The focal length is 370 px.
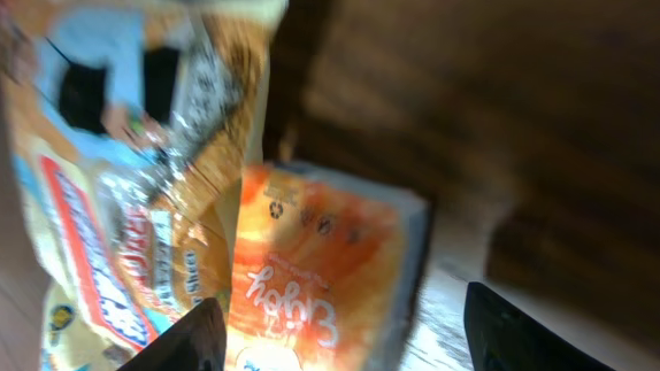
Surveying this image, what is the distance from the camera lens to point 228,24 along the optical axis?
89mm

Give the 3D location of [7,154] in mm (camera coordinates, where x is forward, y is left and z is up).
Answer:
(259, 225, 22)

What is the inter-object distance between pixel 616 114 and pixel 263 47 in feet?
0.28

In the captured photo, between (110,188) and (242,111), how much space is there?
0.142 feet

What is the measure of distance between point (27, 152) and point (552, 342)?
6.51 inches

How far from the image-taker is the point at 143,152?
0.10 m

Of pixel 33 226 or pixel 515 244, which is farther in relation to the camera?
pixel 33 226

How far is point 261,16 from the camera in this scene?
0.292 ft

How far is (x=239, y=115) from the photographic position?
0.10 metres

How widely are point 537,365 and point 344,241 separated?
46 millimetres

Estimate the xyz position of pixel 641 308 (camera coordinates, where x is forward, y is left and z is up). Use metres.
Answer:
(0.086, -0.073, -0.029)

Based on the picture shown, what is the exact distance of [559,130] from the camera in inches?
3.53

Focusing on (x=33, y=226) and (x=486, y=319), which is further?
(x=33, y=226)

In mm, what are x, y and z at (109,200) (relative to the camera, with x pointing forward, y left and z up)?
(106, 63, -4)

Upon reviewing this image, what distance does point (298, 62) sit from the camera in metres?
0.13

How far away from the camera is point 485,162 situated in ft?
0.33

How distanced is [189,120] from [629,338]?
0.12m

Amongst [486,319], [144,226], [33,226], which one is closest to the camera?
[486,319]

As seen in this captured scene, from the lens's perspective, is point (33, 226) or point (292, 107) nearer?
point (292, 107)

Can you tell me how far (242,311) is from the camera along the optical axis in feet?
0.36

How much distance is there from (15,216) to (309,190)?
277mm

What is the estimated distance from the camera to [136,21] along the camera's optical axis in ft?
0.33

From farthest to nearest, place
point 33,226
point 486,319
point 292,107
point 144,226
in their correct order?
point 33,226 → point 292,107 → point 144,226 → point 486,319
